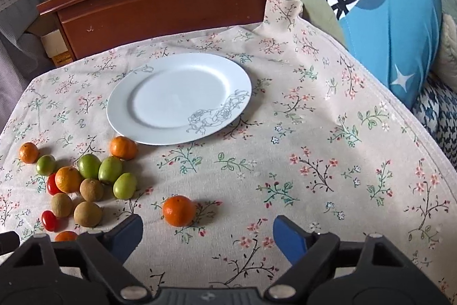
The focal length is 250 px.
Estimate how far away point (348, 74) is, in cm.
24.7
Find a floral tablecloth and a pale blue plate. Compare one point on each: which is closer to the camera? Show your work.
Floral tablecloth: at (329, 142), depth ≈ 27.5 cm
Pale blue plate: at (176, 66), depth ≈ 39.1 cm
Depths: 27.5 < 39.1
Answer: floral tablecloth
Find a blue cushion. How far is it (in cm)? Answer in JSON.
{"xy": [380, 6], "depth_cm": 16.2}
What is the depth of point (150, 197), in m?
0.259
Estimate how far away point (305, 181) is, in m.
0.250
